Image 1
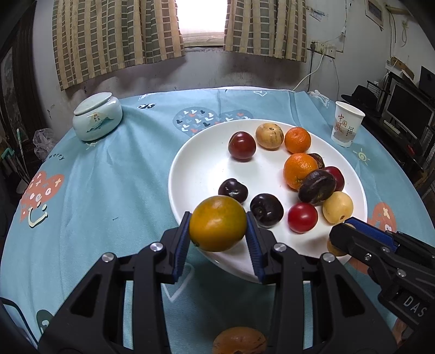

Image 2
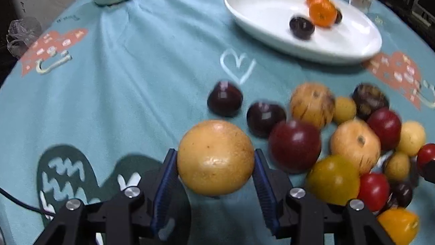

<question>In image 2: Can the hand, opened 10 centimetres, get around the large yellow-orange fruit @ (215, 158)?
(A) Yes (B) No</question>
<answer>(A)</answer>
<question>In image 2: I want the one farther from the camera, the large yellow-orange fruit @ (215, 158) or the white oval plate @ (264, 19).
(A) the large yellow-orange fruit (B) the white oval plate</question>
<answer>(B)</answer>
